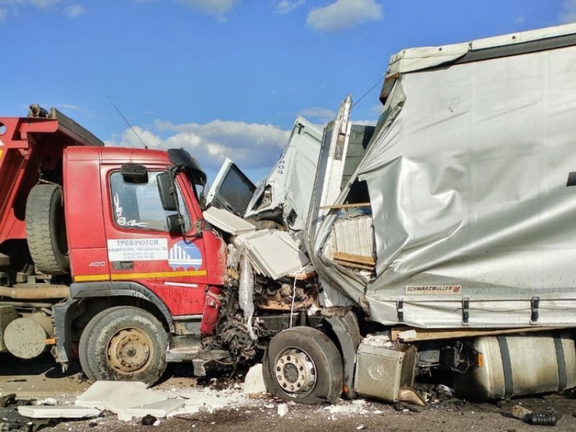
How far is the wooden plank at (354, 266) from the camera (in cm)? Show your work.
Edges: (334, 260), (374, 266)
Actual size: about 40.4 cm
Apparent size = sqrt((374 - 334)^2 + (266 - 260)^2) = 40 px
Focal length: about 480 px
Distance from the camera = focal length * actual size / apparent size = 480 * 40.4 / 40 = 484.8 cm
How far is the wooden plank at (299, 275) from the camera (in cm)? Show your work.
Edges: (287, 276), (314, 270)
Actual size: about 29.7 cm
Apparent size = sqrt((314 - 287)^2 + (276 - 270)^2) = 28 px
Distance from the camera = focal length * actual size / apparent size = 480 * 29.7 / 28 = 509.1 cm
